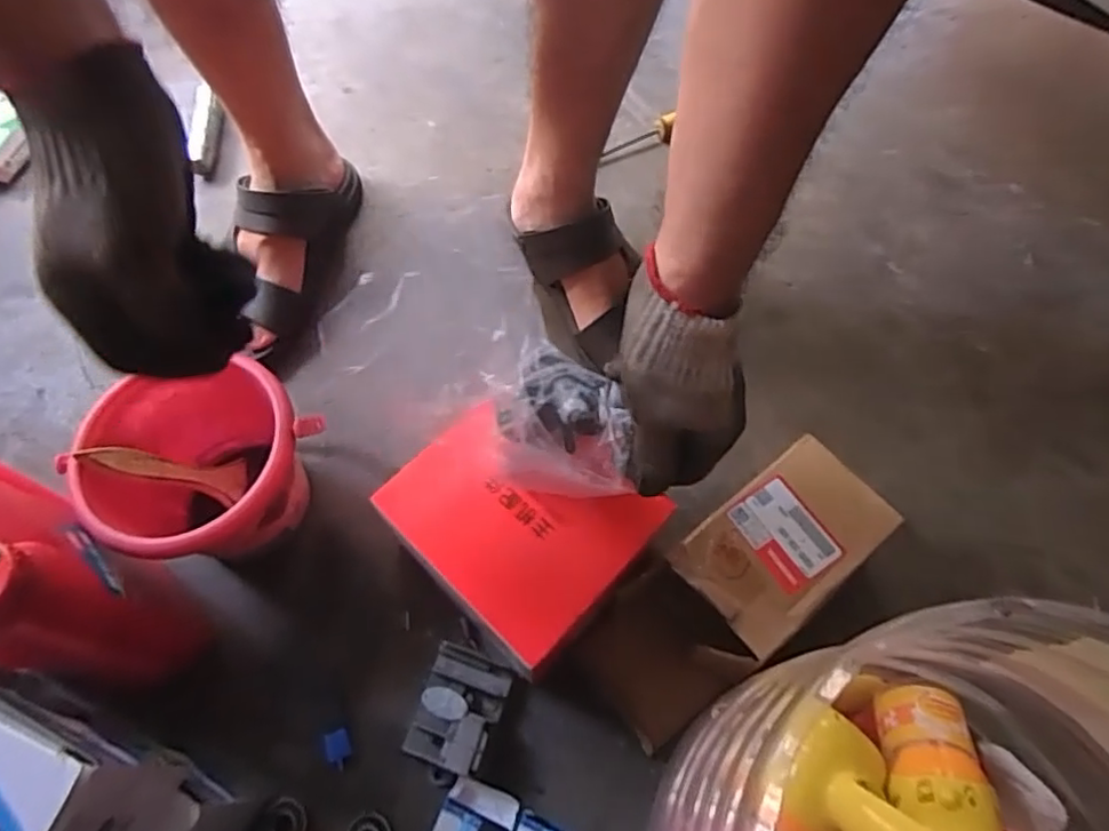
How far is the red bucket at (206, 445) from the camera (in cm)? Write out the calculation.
Edges: (56, 463), (304, 465)
Real size ≈ 18.9 cm
Apparent size = √((304 - 56)² + (465 - 463)²) = 248 px
Focal length ≈ 700 px
Depth = focal length · real size / apparent size = 700 · 18.9 / 248 = 53.3 cm
